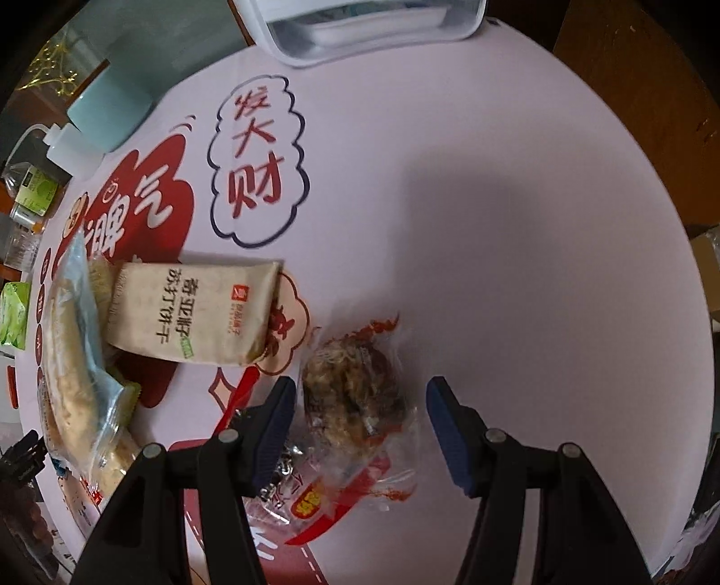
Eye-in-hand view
| more distant: the spot at (585, 312) or the spot at (153, 247) | The spot at (153, 247). |
| more distant: the spot at (182, 130) or the spot at (194, 209) | The spot at (182, 130). |
| more distant: the spot at (551, 117) or the spot at (389, 386) | The spot at (551, 117). |
